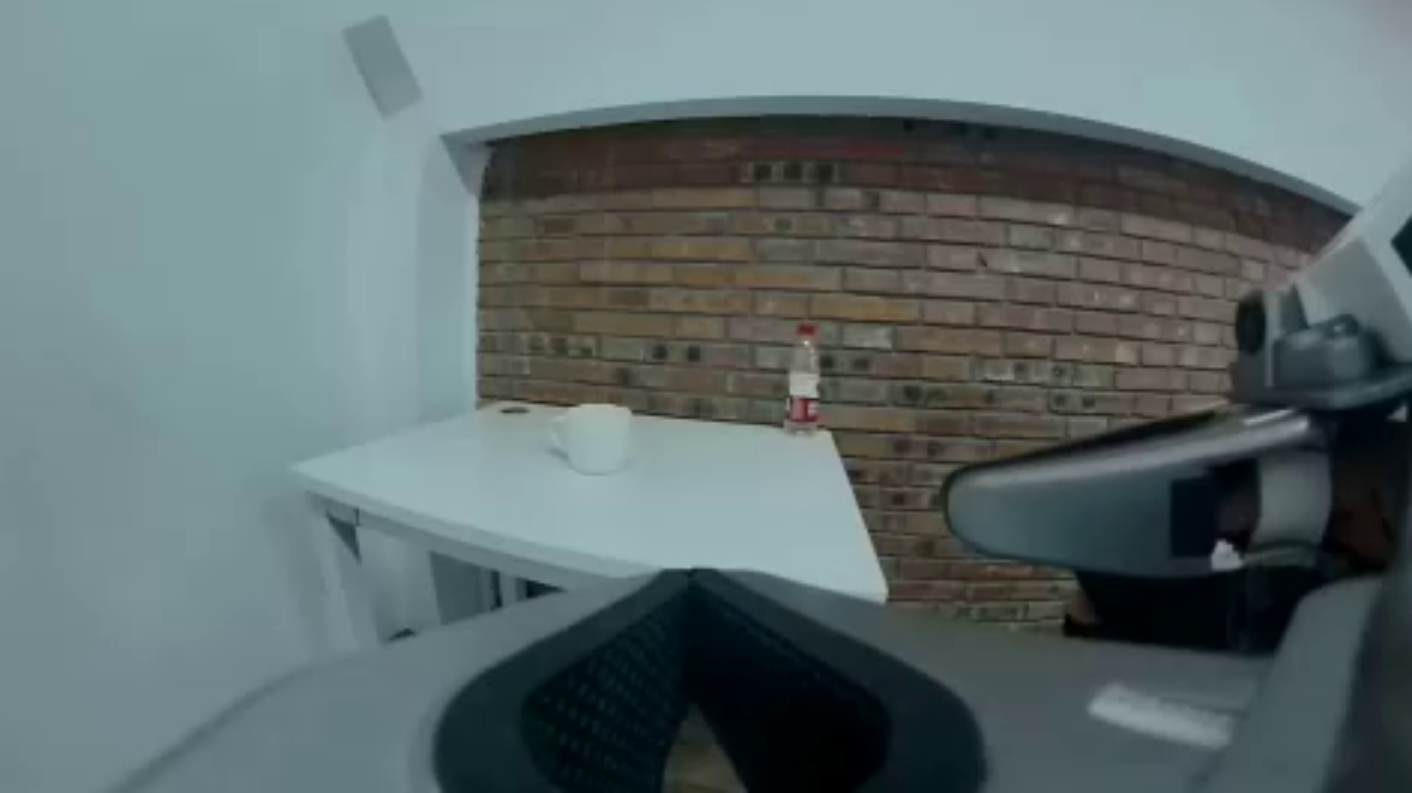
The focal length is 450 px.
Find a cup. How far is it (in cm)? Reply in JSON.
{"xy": [590, 438], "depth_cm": 63.5}
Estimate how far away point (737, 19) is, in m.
0.763
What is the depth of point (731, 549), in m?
0.445
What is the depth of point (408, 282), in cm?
94.4
